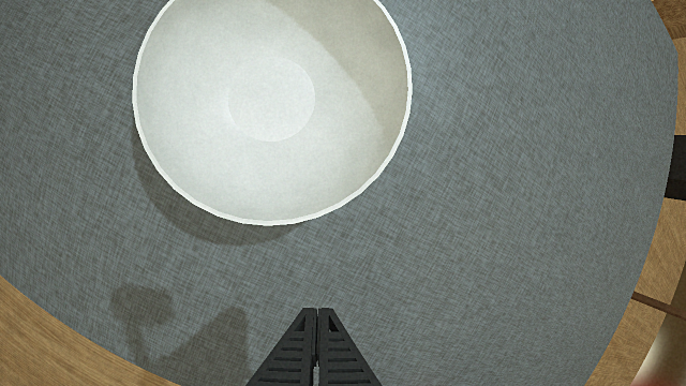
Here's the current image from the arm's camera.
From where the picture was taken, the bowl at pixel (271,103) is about 9.8 in away.
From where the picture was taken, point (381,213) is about 11.3 in away.
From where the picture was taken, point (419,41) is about 10.9 in away.
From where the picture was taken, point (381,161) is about 8.0 in away.
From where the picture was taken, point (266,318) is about 10.7 in away.
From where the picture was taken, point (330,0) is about 8.2 in away.
